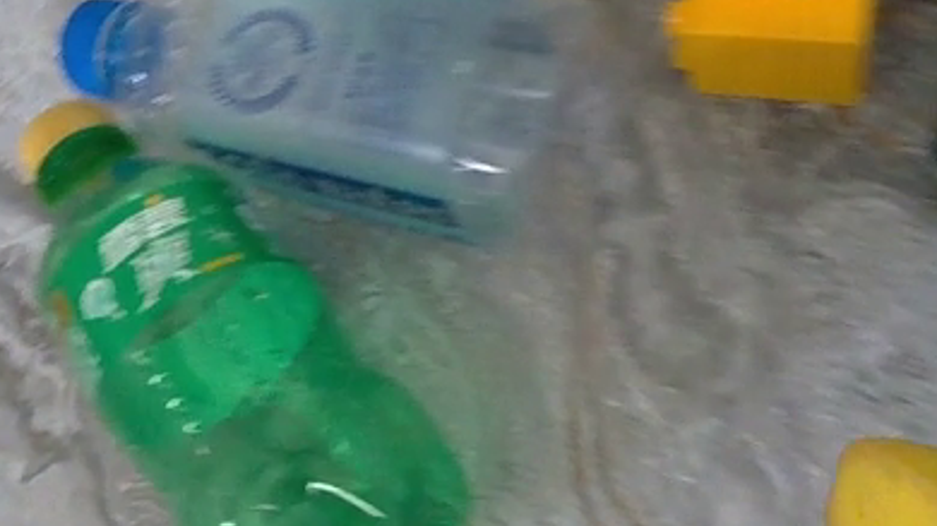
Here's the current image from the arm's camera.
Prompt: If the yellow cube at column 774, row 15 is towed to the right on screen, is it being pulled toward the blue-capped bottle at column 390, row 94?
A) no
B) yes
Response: A

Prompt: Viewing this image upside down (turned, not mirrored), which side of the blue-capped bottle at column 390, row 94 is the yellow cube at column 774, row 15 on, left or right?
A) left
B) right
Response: A

